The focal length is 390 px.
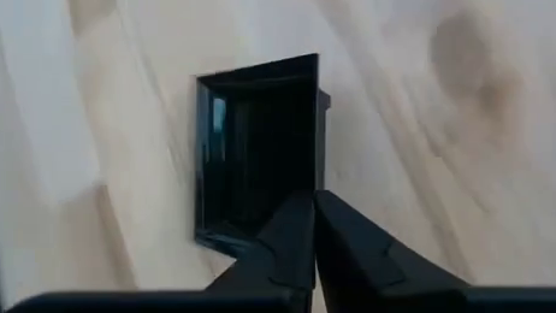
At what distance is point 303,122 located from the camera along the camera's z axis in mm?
130

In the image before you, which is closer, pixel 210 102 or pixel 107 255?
pixel 210 102

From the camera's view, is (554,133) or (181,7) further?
(181,7)

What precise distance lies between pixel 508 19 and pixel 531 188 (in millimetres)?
51

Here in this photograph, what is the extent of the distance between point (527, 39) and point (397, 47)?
38 mm

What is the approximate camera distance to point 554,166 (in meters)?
0.112

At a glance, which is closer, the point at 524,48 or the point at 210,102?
the point at 524,48

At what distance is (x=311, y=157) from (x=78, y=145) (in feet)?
0.404

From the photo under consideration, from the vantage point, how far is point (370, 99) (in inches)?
5.24

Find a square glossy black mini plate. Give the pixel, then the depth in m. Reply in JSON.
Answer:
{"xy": [255, 149], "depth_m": 0.140}

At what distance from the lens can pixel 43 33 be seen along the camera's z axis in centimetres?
19.8

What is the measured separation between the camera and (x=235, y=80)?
13.7cm

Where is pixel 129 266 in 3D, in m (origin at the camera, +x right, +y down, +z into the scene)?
(-0.066, 0.049, 0.175)

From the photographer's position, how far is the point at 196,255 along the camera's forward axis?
0.161m

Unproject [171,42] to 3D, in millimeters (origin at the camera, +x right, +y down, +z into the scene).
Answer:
(-46, -49, 166)

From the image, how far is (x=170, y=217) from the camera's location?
0.166 m

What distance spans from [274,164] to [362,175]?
0.030 m

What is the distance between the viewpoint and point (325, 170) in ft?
0.452
